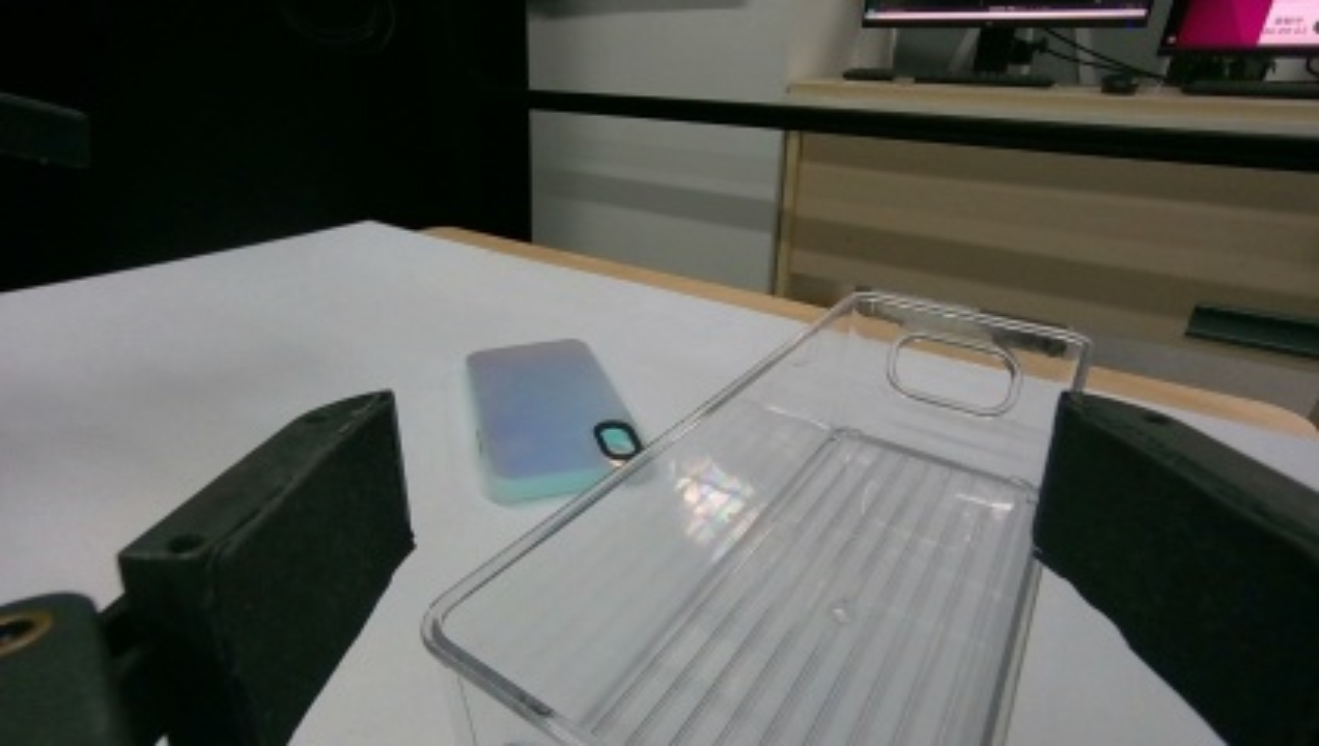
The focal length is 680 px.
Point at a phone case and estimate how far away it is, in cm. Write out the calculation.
Position in the image: (555, 433)
Edges: (480, 429), (624, 405)
Apparent size = √((624 − 480)² + (429 − 405)²) = 146 px
True size ≈ 7.2 cm
Distance = focal length × true size ÷ apparent size = 680 × 7.2 ÷ 146 = 33.5 cm
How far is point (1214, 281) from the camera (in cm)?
117.3
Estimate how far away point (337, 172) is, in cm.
151.3
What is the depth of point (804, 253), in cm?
160.5
